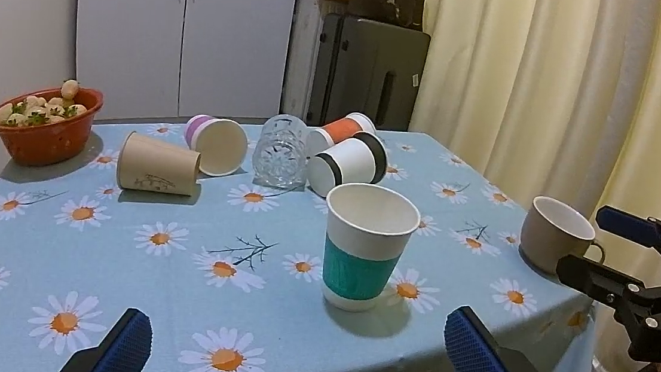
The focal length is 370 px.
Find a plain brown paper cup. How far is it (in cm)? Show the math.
Pixel: (157, 167)
Edge pixels: (153, 191), (162, 141)
Apparent size = sqrt((162 - 153)^2 + (191 - 141)^2) = 51 px
Actual size ≈ 5.7 cm
Distance from the camera = focal length * actual size / apparent size = 370 * 5.7 / 51 = 41.4 cm
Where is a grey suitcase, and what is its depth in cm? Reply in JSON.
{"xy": [370, 64], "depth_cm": 129.2}
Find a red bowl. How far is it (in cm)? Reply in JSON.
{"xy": [51, 142], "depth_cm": 40.0}
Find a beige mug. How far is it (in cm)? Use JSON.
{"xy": [556, 231], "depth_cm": 36.1}
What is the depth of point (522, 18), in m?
0.921
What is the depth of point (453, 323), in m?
0.105
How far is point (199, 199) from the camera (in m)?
0.422
